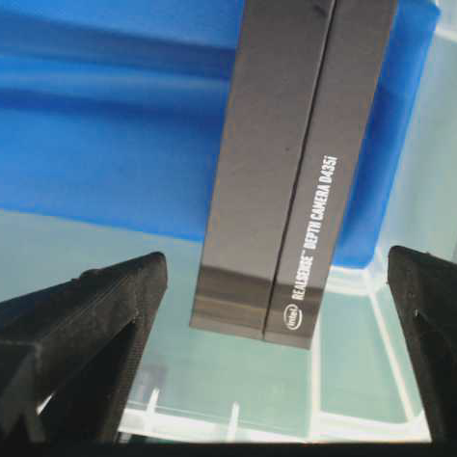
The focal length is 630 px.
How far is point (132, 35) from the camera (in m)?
0.31
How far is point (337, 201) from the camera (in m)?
0.24
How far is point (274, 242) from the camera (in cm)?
24.6
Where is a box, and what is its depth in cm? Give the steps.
Location: (287, 164)
Edges: (220, 150), (354, 175)
Apparent span = sqrt((354 - 220)**2 + (175 - 150)**2) = 136 px
Real span ~ 5.1 cm
Distance from the camera = focal length * real span / apparent span = 630 * 5.1 / 136 = 23.6 cm
